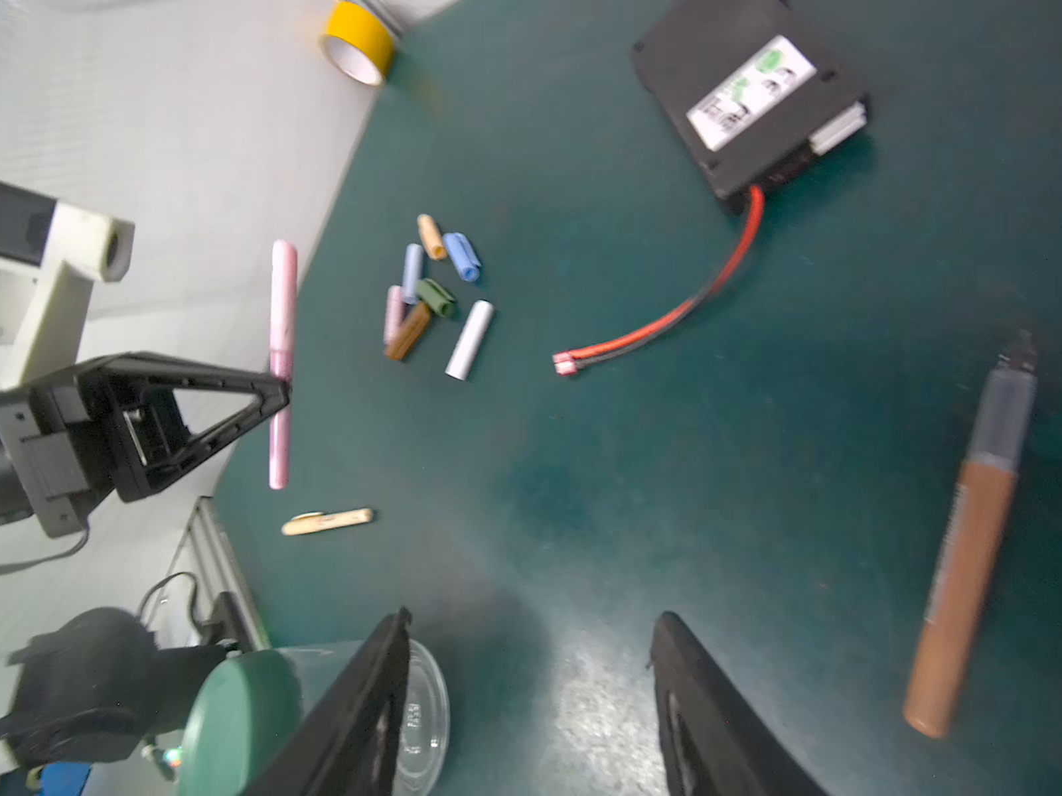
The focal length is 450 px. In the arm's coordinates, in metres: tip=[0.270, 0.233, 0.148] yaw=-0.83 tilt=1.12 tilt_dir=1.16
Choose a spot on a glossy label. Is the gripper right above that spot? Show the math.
Glossy label: pixel (753, 93)
Spot straight below the gripper: (730, 639)
Gap right in the picture ≈ 0.073 m
Gap up in the picture ≈ 0.221 m
Picture right, in the arm's axes = (cos(yaw), sin(yaw)) = (cos(-0.83), sin(-0.83)) = (0.675, -0.738)
Picture up, in the arm's axes = (-sin(yaw), cos(yaw)) = (0.738, 0.675)
Move = gap right × picture right + gap up × picture up = 0.073 × (0.675, -0.738) + 0.221 × (0.738, 0.675) = (0.212, 0.095) m
Target = tip + move = (0.270, 0.233) + (0.212, 0.095) = (0.482, 0.328) m
Distance to move = √(0.212² + 0.095²) = 0.232 m
Lined up (within 0.02 m)? 0.232 ≥ 0.02, so no
